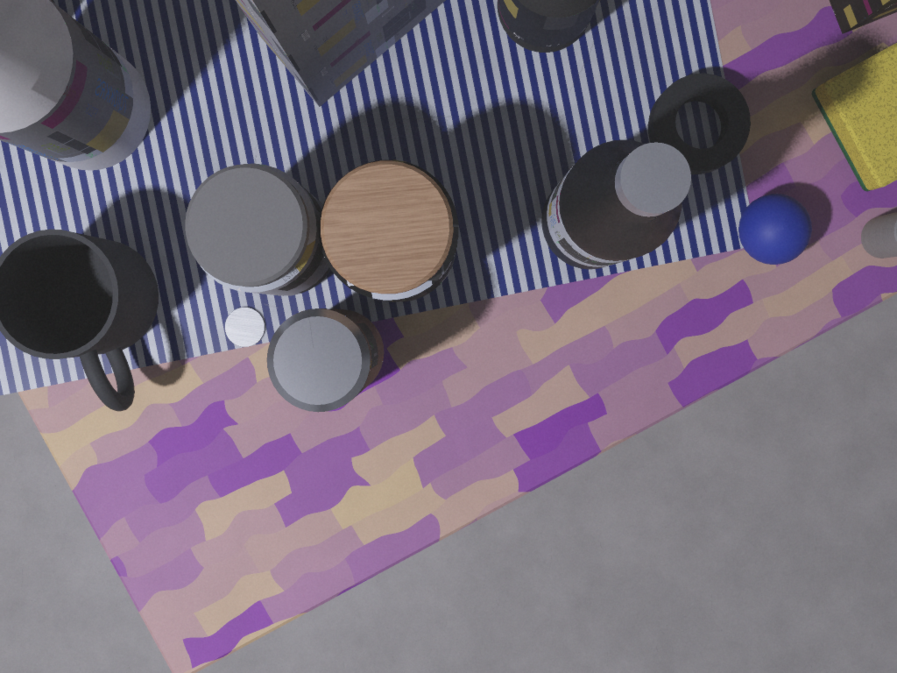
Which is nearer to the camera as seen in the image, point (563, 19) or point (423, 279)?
point (423, 279)

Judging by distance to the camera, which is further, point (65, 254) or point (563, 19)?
point (65, 254)

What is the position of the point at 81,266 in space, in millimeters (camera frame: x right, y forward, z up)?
(-227, 722, 43)

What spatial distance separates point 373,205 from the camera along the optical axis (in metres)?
0.59

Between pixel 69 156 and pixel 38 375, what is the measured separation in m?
0.15

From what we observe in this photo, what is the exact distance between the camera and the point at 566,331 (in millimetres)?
727

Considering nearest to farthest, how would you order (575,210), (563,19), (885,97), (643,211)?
(643,211)
(575,210)
(563,19)
(885,97)

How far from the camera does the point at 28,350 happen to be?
2.094 ft

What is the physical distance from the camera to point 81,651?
1484 millimetres

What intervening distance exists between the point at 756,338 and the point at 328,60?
31.2 centimetres

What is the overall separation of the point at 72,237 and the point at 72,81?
95 millimetres

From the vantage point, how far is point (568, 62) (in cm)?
72.4

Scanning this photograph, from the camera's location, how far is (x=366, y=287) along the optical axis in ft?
1.94

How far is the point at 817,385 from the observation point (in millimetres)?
1478

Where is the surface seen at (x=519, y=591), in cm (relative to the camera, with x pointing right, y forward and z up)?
(9.0, 148.3, -32.4)

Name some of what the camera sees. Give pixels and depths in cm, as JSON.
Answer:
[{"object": "can", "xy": [324, 357], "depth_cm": 59.3}, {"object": "mug", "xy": [77, 304], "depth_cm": 72.2}]

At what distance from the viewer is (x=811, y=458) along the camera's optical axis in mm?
1480

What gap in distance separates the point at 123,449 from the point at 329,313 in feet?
0.69
